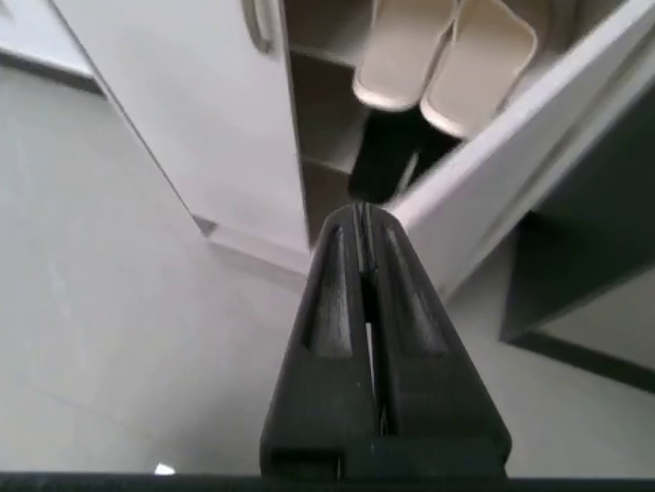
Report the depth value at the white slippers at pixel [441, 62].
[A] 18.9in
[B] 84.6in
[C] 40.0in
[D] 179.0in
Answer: [A]
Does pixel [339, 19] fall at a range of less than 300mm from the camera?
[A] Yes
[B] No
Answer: [B]
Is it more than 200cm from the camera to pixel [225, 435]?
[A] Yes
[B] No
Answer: [B]
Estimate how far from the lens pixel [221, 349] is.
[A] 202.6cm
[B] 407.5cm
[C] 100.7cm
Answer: [C]
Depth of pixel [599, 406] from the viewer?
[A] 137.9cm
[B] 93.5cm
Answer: [B]
